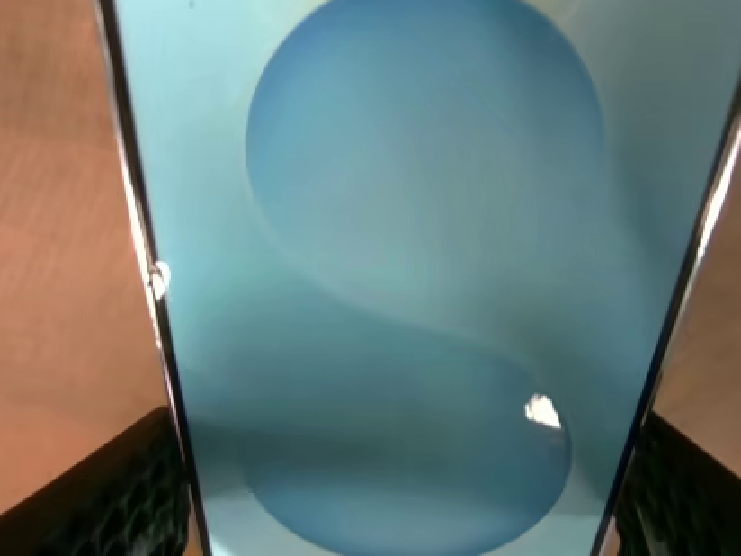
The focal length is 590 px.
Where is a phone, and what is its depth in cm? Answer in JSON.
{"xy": [434, 89], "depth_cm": 6.5}
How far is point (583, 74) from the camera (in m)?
0.07
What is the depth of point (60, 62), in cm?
7.5
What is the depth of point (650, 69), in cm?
6.5
